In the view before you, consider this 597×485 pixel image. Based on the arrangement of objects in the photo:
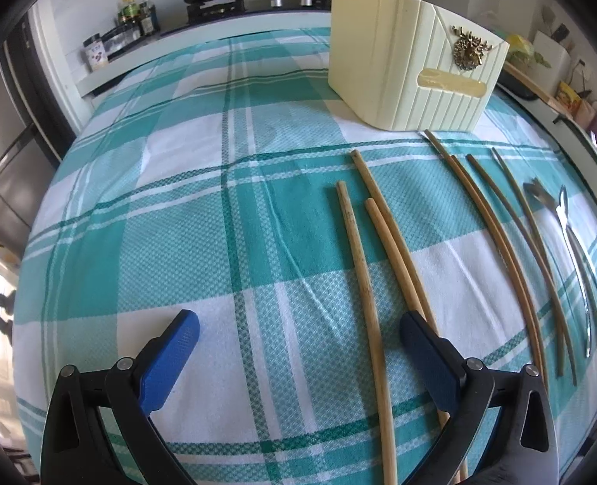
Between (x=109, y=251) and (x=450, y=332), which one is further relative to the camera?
(x=109, y=251)

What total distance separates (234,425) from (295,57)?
1.381 feet

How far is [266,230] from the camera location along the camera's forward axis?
133 mm

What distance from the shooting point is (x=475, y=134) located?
19.6cm

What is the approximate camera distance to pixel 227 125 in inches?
7.45

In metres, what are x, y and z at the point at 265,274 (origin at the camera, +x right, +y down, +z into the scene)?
(-0.017, 0.016, 0.120)

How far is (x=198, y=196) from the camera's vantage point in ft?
0.486

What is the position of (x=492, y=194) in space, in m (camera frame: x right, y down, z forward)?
(0.164, -0.041, 0.151)

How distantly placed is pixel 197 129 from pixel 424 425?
0.885 ft

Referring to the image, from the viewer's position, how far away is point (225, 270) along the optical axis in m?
0.122

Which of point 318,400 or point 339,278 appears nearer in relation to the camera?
point 318,400

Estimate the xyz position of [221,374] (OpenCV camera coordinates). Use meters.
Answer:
(-0.036, 0.061, 0.096)

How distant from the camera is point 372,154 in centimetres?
16.6

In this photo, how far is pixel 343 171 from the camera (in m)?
0.157

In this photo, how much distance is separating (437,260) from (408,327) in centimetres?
4.9

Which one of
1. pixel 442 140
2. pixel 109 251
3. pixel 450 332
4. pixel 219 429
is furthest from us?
pixel 442 140

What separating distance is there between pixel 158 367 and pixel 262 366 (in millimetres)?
47

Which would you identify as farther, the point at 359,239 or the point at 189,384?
the point at 359,239

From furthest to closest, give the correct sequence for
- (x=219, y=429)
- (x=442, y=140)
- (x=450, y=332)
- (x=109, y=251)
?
(x=442, y=140)
(x=109, y=251)
(x=450, y=332)
(x=219, y=429)

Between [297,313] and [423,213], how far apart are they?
0.327 feet

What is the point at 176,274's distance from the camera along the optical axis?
0.396 ft

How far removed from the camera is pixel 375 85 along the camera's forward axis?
0.508 ft

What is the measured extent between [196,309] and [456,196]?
18.5 centimetres
